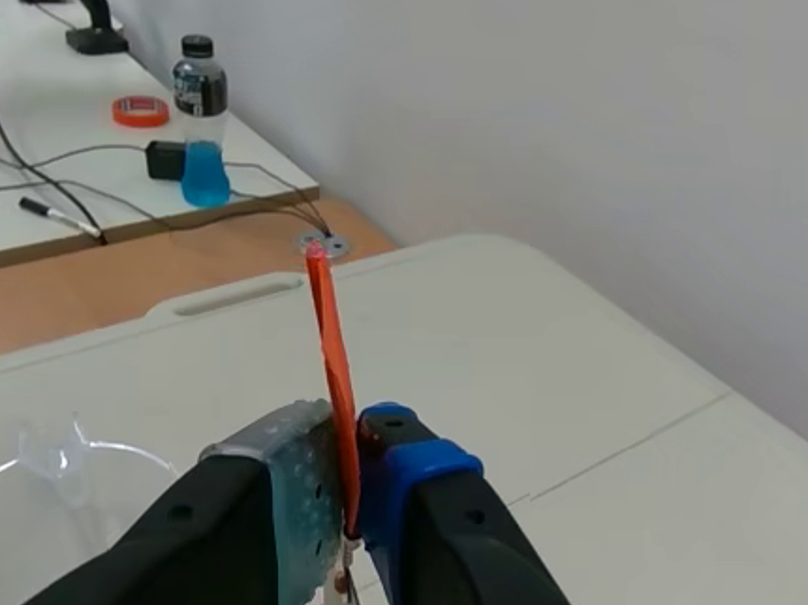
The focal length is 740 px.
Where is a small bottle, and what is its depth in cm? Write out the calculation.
Location: (198, 76)
Edges: (198, 36), (204, 205)
Apparent span = √((204 − 198)² + (205 − 36)²) = 169 px
Physical span ≈ 22.2 cm
Distance = focal length × physical span ÷ apparent span = 740 × 22.2 ÷ 169 = 97.2 cm
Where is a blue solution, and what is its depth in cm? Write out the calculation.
Location: (207, 185)
Edges: (206, 141), (206, 205)
Apparent span = 205 − 141 = 64 px
Physical span ≈ 8.7 cm
Distance = focal length × physical span ÷ apparent span = 740 × 8.7 ÷ 64 = 100.6 cm
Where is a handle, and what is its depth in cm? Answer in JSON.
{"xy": [252, 288], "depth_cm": 57.9}
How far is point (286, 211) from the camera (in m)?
1.086
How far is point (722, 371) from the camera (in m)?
0.699
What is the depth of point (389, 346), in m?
0.538
